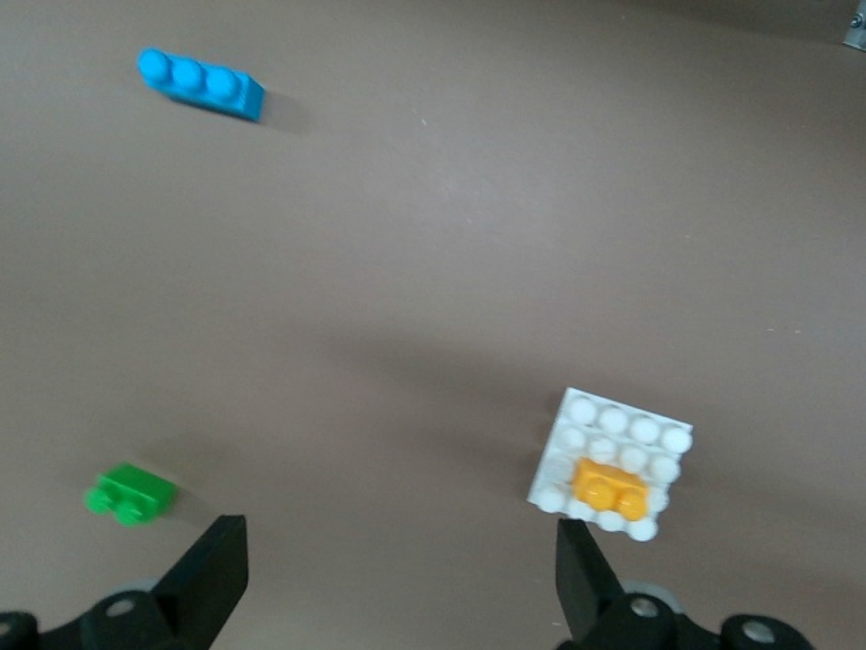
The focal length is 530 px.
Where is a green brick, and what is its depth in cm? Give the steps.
Position in the image: (130, 493)
Edge pixels: (97, 481), (164, 511)
Size in pixels = √((164 − 97)² + (511 − 481)²) = 73 px
True size ≈ 7.2 cm
Depth = focal length × true size ÷ size in pixels = 530 × 7.2 ÷ 73 = 52.3 cm
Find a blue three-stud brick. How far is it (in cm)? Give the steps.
Position in the image: (199, 84)
Edge pixels: (194, 105), (205, 64)
Size in pixels = √((205 − 194)² + (105 − 64)²) = 42 px
True size ≈ 4.0 cm
Depth = focal length × true size ÷ size in pixels = 530 × 4.0 ÷ 42 = 50.5 cm
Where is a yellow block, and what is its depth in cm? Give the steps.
Position in the image: (602, 486)
Edge pixels: (575, 478), (645, 501)
Size in pixels = √((645 − 575)² + (501 − 478)²) = 74 px
True size ≈ 6.7 cm
Depth = focal length × true size ÷ size in pixels = 530 × 6.7 ÷ 74 = 48.0 cm
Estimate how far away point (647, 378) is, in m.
0.52
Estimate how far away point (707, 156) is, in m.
0.49
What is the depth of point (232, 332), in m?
0.54
